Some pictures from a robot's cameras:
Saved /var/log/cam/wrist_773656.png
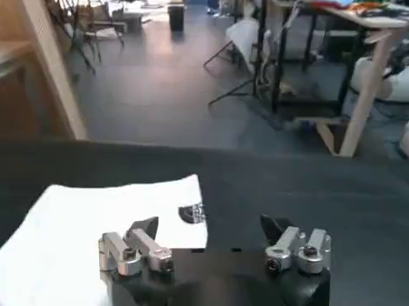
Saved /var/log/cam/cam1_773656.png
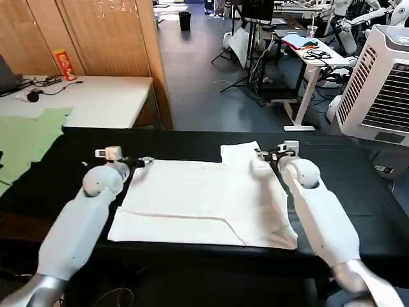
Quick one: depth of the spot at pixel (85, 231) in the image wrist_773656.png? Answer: 0.27 metres
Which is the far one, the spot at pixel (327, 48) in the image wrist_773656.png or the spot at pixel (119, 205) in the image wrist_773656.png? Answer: The spot at pixel (327, 48) in the image wrist_773656.png
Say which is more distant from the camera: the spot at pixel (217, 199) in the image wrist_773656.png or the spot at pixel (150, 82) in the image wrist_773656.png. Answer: The spot at pixel (150, 82) in the image wrist_773656.png
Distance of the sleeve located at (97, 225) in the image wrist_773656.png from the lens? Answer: 0.27 metres
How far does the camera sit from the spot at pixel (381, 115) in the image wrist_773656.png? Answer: 2.15 metres
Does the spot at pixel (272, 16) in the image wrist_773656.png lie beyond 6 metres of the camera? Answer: Nope
